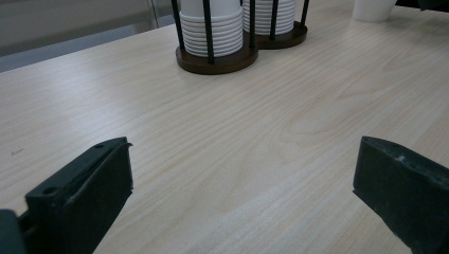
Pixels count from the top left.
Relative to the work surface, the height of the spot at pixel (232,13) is 0.058 metres.
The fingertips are 0.046 metres off the work surface.
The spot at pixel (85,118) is 0.000 metres above the work surface.
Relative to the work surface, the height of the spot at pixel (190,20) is 0.055 metres.
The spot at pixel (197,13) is 0.062 metres above the work surface.
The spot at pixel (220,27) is 0.047 metres above the work surface.
